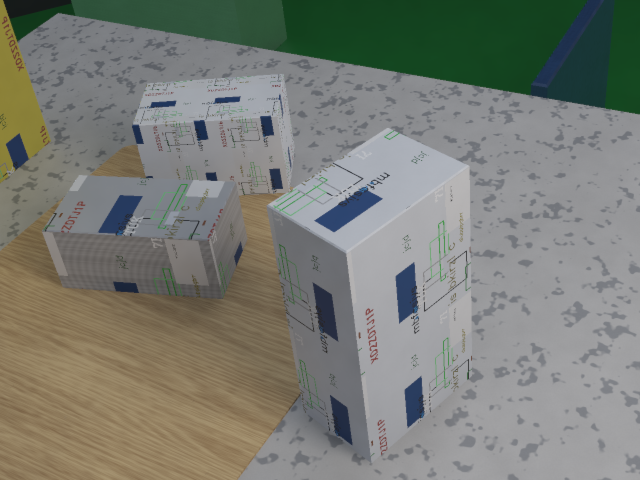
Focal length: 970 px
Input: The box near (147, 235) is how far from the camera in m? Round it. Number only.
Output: 0.69
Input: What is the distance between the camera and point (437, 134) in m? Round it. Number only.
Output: 0.85
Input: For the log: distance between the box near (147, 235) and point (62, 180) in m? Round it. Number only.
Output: 0.21
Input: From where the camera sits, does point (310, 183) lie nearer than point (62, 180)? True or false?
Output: true
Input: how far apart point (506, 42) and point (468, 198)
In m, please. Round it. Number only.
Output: 2.21
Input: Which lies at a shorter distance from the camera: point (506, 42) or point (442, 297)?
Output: point (442, 297)
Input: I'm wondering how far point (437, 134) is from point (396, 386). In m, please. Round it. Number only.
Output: 0.34
